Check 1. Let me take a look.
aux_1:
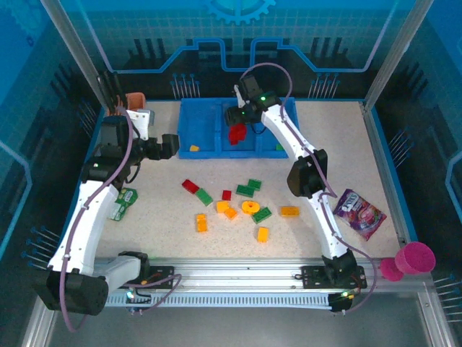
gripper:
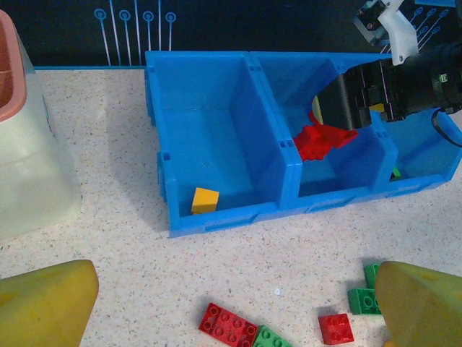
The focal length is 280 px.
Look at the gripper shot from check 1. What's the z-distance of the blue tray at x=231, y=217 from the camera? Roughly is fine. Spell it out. thirty-five centimetres
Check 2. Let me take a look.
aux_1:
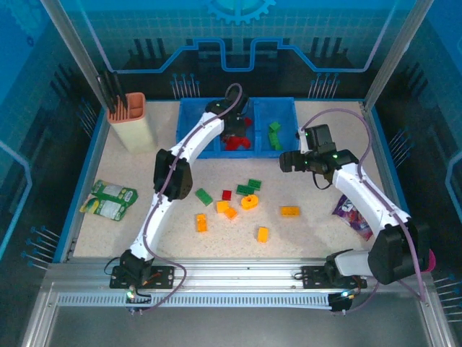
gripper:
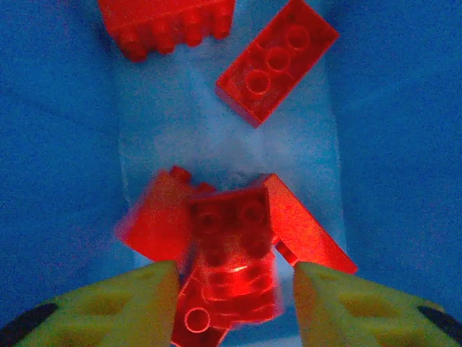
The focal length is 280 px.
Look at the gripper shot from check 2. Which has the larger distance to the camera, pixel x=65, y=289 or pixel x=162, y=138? pixel x=162, y=138
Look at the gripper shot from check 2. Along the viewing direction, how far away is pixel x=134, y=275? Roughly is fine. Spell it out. eight centimetres
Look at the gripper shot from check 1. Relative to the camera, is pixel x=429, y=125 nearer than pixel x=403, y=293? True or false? false
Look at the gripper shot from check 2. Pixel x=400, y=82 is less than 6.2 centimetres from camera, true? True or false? false
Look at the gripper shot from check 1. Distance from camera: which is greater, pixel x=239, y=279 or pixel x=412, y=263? pixel x=412, y=263
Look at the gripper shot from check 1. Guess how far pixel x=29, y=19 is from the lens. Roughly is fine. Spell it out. forty-two centimetres
